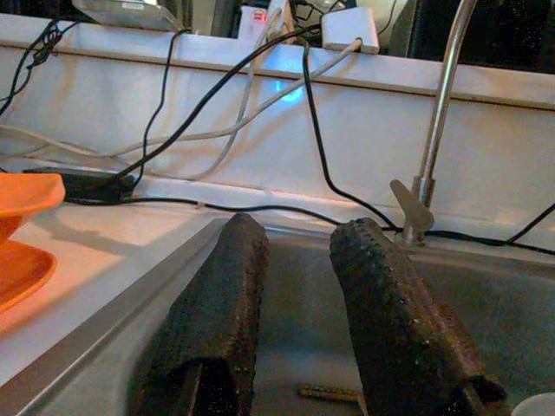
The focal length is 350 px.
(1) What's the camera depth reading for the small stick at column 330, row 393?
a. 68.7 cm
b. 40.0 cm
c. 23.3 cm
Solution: b
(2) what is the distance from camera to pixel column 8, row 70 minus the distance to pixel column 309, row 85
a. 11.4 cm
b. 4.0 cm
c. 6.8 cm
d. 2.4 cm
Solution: a
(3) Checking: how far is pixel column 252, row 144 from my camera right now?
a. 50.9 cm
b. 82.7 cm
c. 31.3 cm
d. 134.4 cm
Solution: a
